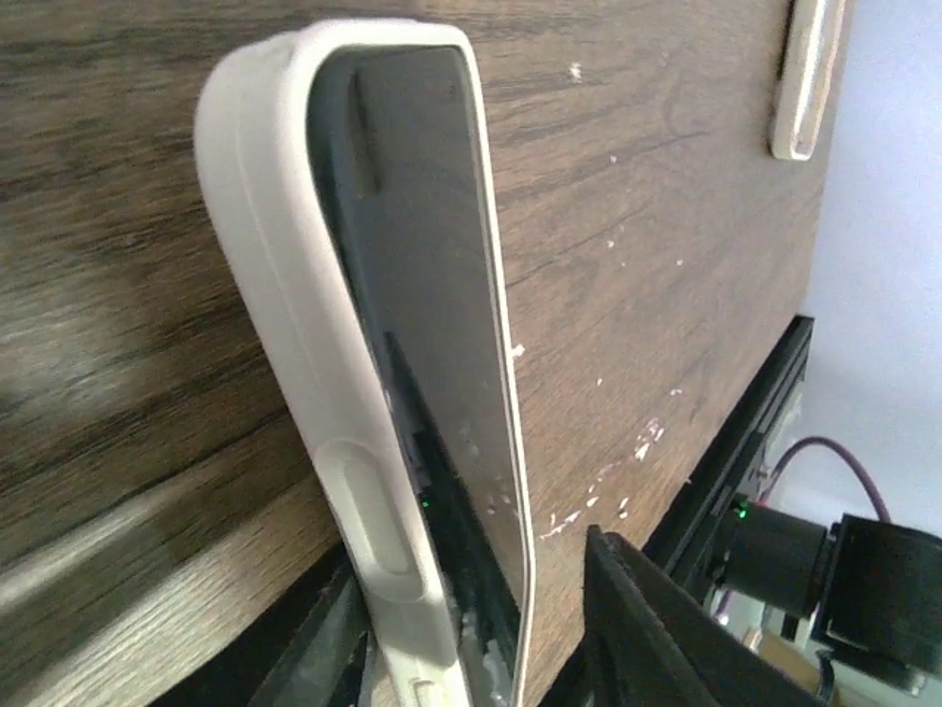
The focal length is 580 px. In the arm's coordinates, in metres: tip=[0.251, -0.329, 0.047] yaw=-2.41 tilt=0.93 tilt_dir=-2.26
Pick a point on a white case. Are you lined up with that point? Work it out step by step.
White case: pixel (256, 180)
Going straight down, the gripper lands at: (331, 495)
Offset right in the image ≈ -0.030 m
Offset up in the image ≈ 0.062 m
Image right, in the arm's axes = (cos(yaw), sin(yaw)) = (cos(-2.41), sin(-2.41)) = (-0.744, -0.668)
Image up, in the arm's axes = (-sin(yaw), cos(yaw)) = (0.668, -0.744)
Move = offset right · image right + offset up · image up = -0.030 · (-0.744, -0.668) + 0.062 · (0.668, -0.744) = (0.064, -0.026) m
New position = tip + move = (0.251, -0.329) + (0.064, -0.026) = (0.315, -0.355) m
Distance to move = √(0.064² + (-0.026)²) = 0.069 m
Lined up (within 0.02 m)? 0.069 ≥ 0.02, so no
